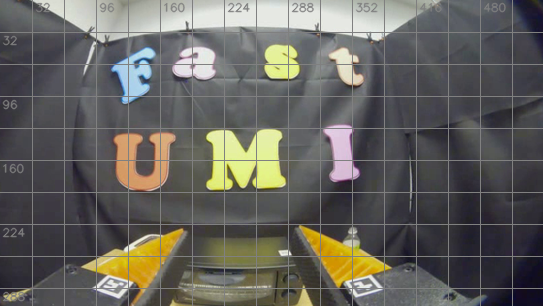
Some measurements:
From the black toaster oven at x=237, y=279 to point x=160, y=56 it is 122.0cm.
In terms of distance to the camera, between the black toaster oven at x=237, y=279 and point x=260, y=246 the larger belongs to point x=260, y=246.
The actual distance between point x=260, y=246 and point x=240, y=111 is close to 67.7cm.
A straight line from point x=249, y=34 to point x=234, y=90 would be 46.4cm long.
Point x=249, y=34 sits 107.7cm from the camera.
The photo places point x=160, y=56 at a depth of 95.8cm.
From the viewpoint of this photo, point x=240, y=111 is 97.0cm away.
